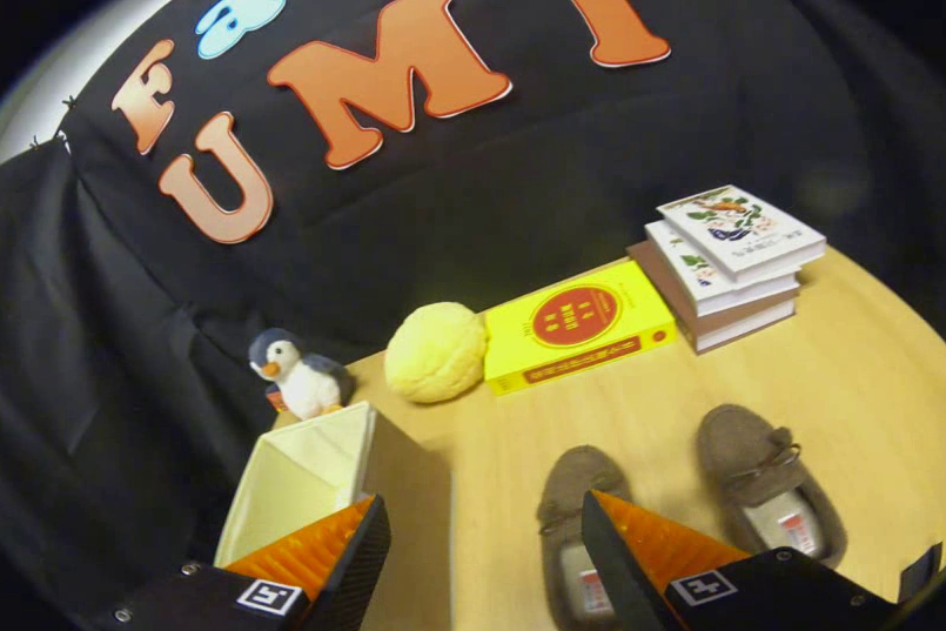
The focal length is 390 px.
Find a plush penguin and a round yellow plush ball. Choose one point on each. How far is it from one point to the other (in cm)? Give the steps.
Plush penguin: at (313, 380), depth ≈ 61.9 cm
Round yellow plush ball: at (438, 344), depth ≈ 50.2 cm
Gap across the image ≈ 24.6 cm
Depth gap = 61.9 − 50.2 = 11.7 cm
Straight-line distance = √(gap across the image² + depth gap²) = √(24.6² + 11.7²) = 27.2 cm
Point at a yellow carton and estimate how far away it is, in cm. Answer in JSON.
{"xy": [590, 321], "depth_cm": 49.5}
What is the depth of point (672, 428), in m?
0.36
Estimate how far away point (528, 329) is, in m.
0.54
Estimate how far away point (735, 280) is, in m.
0.37
